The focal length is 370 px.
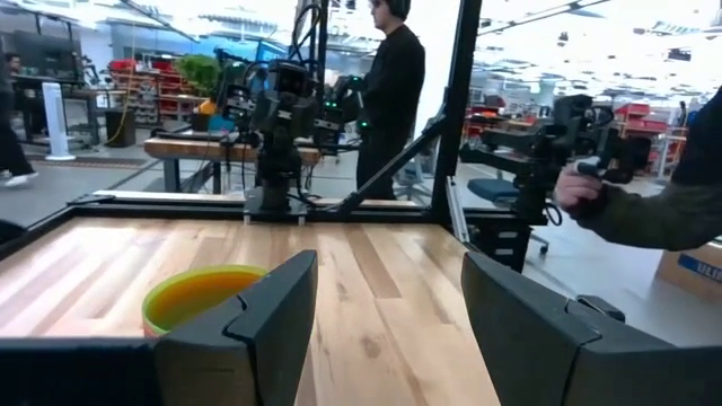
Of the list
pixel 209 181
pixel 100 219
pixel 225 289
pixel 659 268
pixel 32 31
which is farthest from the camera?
pixel 32 31

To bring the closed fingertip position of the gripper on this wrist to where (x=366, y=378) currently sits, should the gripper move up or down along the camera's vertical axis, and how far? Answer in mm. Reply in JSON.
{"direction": "down", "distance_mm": 148}

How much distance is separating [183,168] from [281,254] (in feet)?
4.646

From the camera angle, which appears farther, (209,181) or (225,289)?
(209,181)

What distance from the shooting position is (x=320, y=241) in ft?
2.211

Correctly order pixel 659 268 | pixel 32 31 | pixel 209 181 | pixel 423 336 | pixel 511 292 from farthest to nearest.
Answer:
pixel 32 31 > pixel 659 268 > pixel 209 181 > pixel 423 336 > pixel 511 292

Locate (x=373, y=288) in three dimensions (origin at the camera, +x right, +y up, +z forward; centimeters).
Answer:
(1.5, -11.7, 52.4)

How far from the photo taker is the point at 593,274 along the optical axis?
2616mm

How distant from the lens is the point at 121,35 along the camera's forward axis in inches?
173.54

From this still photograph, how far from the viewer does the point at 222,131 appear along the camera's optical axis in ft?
6.781

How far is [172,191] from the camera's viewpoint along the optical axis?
1.730 meters

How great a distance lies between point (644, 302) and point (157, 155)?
291.7 cm

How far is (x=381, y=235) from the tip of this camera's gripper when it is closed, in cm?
62.7

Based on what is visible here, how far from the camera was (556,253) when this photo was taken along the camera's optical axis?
2.948 m

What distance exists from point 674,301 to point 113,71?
6002 mm

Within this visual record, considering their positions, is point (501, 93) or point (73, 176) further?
point (501, 93)

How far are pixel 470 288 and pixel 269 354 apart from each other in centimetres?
5.6

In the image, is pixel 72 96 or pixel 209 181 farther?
pixel 72 96

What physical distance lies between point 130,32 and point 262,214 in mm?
5008

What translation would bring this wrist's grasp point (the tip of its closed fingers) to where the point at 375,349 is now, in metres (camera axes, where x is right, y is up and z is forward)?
(0.003, -0.136, 0.286)

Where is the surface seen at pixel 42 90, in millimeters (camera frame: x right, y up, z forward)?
(-3667, 1321, 4128)

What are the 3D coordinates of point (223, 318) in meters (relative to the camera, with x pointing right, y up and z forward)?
(-0.025, -0.020, 0.066)

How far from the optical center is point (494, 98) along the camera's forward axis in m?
4.863

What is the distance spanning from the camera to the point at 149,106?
4633mm

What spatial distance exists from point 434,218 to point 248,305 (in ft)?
2.526

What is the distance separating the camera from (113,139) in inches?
182.46

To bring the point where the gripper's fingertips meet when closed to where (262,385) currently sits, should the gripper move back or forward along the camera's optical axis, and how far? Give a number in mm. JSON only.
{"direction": "back", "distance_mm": 44}
